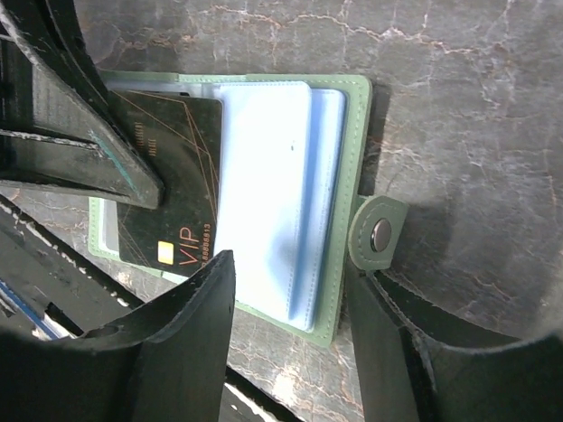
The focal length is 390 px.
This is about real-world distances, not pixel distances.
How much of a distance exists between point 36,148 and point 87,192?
2.9 centimetres

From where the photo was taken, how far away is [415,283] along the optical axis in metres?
0.140

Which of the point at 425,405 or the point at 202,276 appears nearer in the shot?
the point at 425,405

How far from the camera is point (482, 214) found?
0.127 metres

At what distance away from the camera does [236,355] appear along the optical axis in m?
0.188

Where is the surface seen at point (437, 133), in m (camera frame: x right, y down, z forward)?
(0.054, -0.027, 0.133)

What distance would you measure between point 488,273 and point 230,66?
13.6 cm

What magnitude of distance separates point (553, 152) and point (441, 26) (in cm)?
5.5

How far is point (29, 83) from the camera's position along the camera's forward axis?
16.8 centimetres

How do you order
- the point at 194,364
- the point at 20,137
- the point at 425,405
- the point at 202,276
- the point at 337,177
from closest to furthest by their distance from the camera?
1. the point at 425,405
2. the point at 194,364
3. the point at 202,276
4. the point at 337,177
5. the point at 20,137

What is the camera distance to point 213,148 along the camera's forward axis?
0.173 m

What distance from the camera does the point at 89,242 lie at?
23.0 cm

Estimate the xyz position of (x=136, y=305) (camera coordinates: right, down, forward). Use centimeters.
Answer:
(-8.3, 5.4, 22.6)

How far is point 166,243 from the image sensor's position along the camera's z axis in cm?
19.1

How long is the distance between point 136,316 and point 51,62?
12.9 centimetres

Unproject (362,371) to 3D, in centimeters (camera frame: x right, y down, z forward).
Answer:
(2.4, 4.7, 11.2)

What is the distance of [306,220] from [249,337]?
0.225 feet

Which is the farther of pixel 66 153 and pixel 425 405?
pixel 66 153

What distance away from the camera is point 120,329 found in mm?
76

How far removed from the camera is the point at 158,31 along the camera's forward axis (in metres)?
0.200

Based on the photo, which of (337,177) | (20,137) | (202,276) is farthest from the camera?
(20,137)

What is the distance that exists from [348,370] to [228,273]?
0.224ft

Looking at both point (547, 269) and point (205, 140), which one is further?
point (205, 140)
